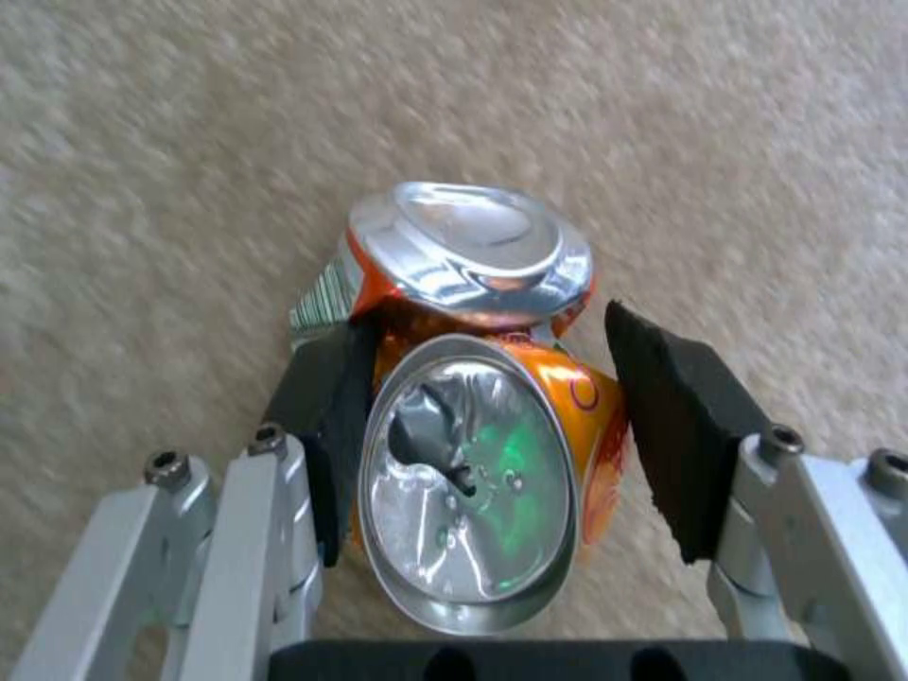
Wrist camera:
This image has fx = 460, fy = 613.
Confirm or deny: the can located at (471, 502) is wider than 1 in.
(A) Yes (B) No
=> A
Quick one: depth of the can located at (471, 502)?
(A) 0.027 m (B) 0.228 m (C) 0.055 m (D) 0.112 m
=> D
